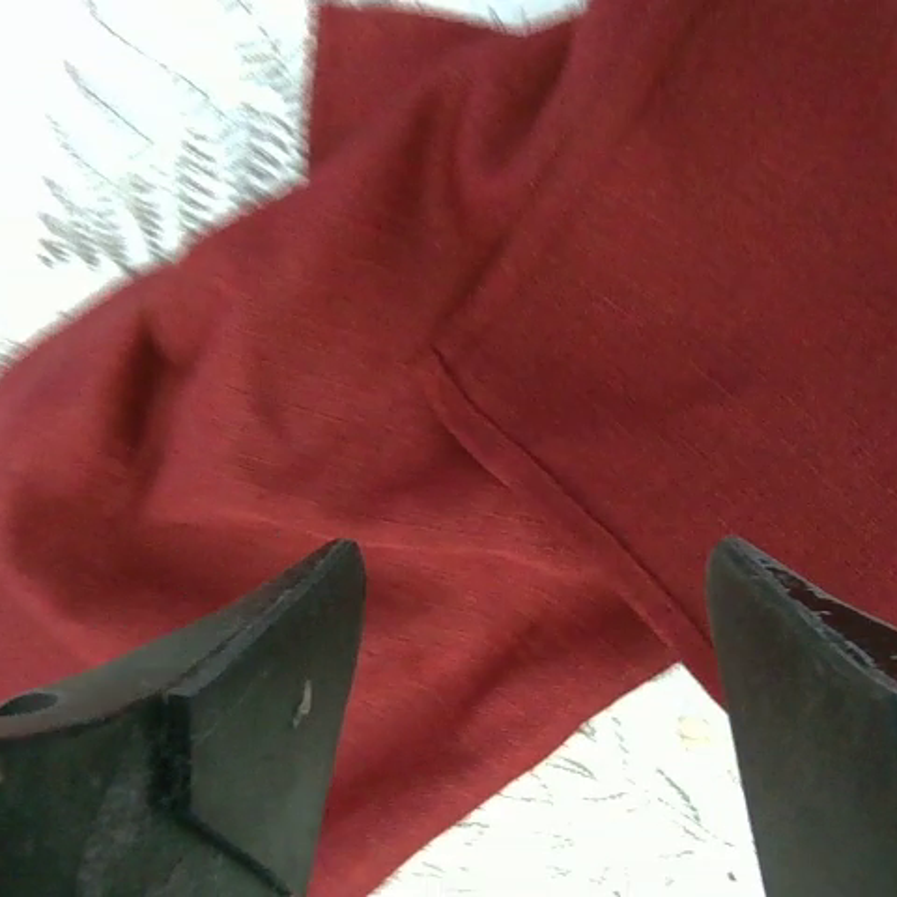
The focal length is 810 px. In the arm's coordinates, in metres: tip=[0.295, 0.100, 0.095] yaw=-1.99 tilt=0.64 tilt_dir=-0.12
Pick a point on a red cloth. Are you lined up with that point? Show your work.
Red cloth: pixel (671, 294)
Going straight down, the gripper lands at: (600, 445)
Error right in the image ≈ 0.019 m
Error up in the image ≈ 0.041 m
Image right, in the arm's axes = (cos(yaw), sin(yaw)) = (cos(-1.99), sin(-1.99)) = (-0.407, -0.913)
Image up, in the arm's axes = (-sin(yaw), cos(yaw)) = (0.913, -0.407)
Move = error right · image right + error up · image up = 0.019 · (-0.407, -0.913) + 0.041 · (0.913, -0.407) = (0.030, -0.034) m
New position = tip + move = (0.295, 0.100) + (0.030, -0.034) = (0.325, 0.066) m
Length of the move = √(0.030² + (-0.034)²) = 0.045 m
Lined up (within 0.02 m)? 0.045 ≥ 0.02, so no
